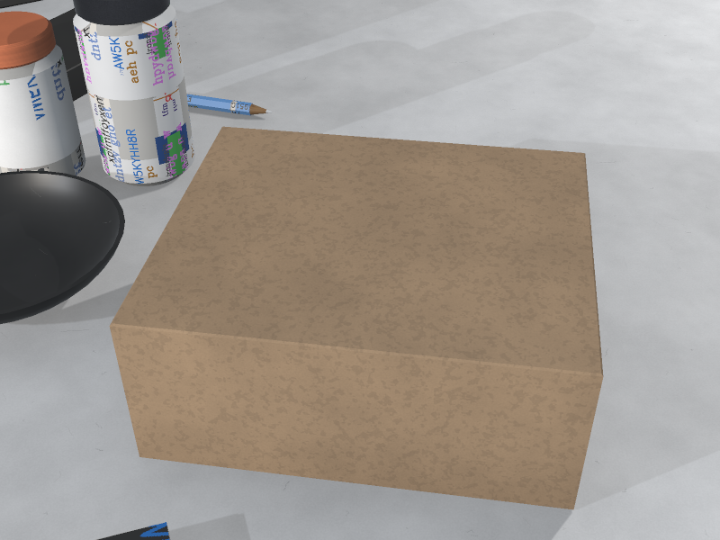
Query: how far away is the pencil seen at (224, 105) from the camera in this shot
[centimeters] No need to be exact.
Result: About 68 cm
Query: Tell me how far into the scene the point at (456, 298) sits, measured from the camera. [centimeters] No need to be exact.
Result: About 38 cm
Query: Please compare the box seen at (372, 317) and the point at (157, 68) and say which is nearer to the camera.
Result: The box seen at (372, 317)
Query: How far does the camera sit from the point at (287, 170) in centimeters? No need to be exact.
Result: About 46 cm
